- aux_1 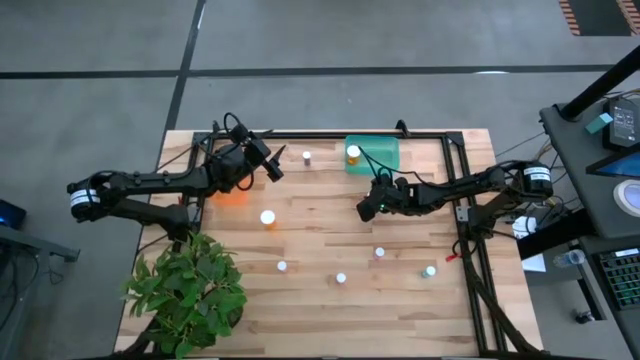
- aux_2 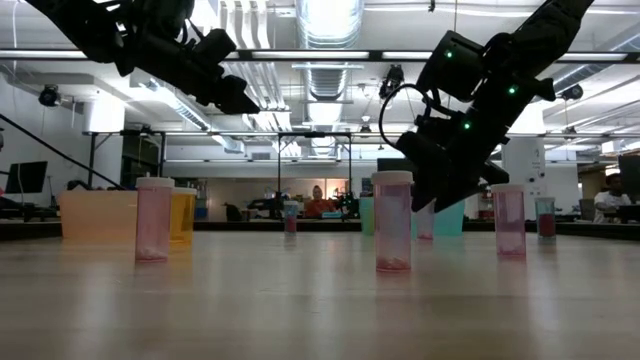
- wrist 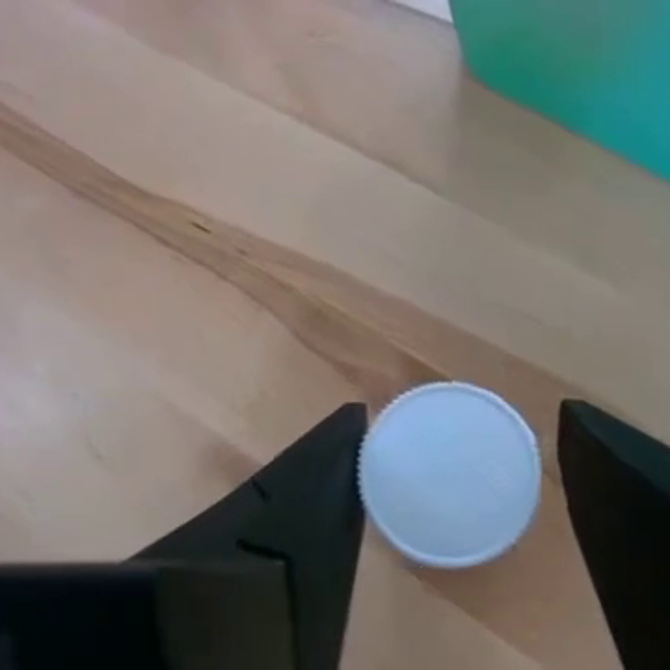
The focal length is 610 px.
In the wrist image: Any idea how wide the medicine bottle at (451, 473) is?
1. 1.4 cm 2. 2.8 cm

2.

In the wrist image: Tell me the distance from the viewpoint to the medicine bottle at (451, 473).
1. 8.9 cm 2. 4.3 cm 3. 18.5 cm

1.

